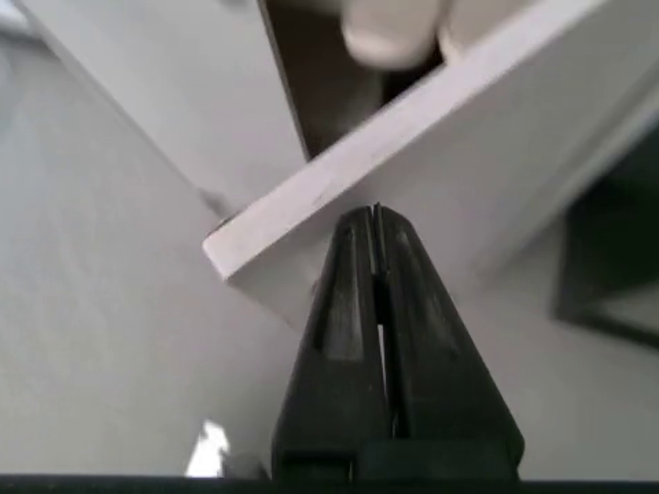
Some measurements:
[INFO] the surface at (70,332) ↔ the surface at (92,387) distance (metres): 0.115
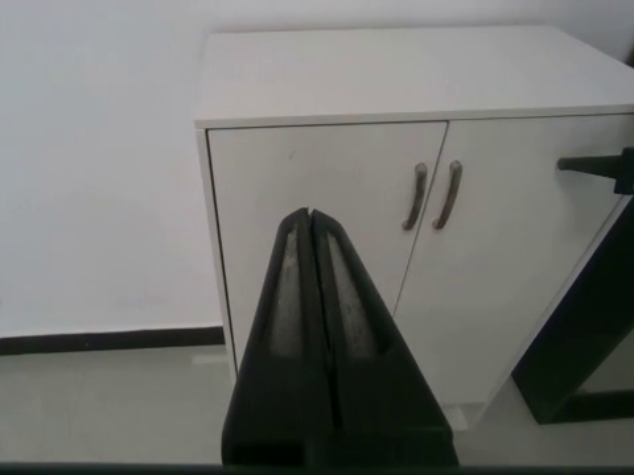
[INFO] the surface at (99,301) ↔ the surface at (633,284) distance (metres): 0.943
